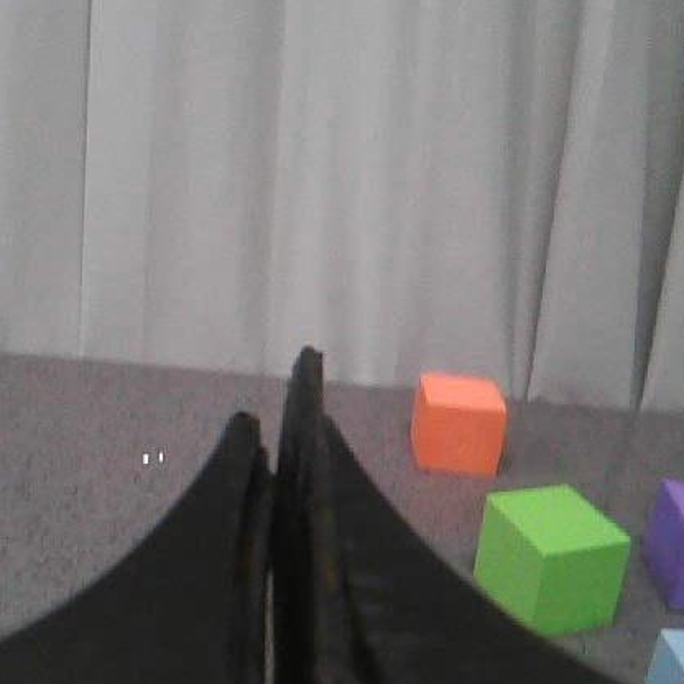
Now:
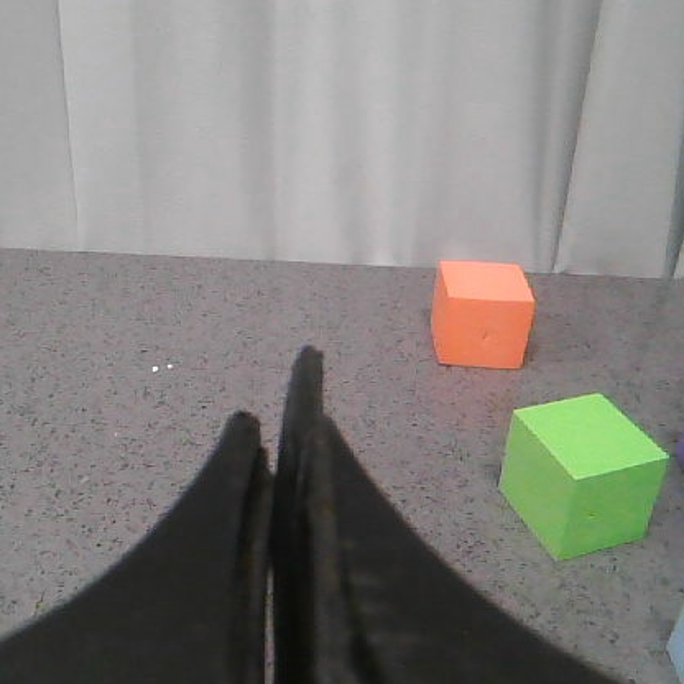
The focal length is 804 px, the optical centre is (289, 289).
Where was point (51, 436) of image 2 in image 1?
[43, 510]
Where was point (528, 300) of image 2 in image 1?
[501, 410]
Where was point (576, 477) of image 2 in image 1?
[544, 553]
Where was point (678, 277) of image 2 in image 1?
[643, 408]
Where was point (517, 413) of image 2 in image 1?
[490, 499]
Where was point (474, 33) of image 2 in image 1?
[452, 176]
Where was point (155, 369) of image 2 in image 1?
[146, 458]
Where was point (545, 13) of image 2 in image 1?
[513, 163]
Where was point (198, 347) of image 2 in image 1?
[188, 443]
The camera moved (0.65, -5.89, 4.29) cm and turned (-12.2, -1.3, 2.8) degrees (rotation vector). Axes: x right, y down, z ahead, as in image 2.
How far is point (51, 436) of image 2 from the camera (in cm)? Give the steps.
In image 1: (43, 510)
Lens distortion: small
Without the rotation = (43, 510) rotated by (12.2, 1.3, -2.8) degrees = (78, 343)
Parallax in y = 343 − 436 = -93 px
Pixels from centre = 343 − 289 = 54 px
Depth = (focal length × move down − pixels from centre × move ahead) ÷ parallax = (804 × (-5.89) − 54 × 4.29) ÷ (-93) = (-4735.56 − 231.66) ÷ (-93) = -4967.22 ÷ (-93) = 53.4 cm
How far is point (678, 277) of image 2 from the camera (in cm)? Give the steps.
In image 1: (643, 408)
Lens distortion: small
Without the rotation = (643, 408) rotated by (12.2, 1.3, -2.8) degrees = (664, 218)
Parallax in y = 218 − 277 = -59 px
Pixels from centre = 218 − 289 = -71 px
Depth = (focal length × move down − pixels from centre × move ahead) ÷ parallax = (804 × (-5.89) − (-71) × 4.29) ÷ (-59) = (-4735.56 − (-304.59)) ÷ (-59) = -4430.97 ÷ (-59) = 75.1 cm
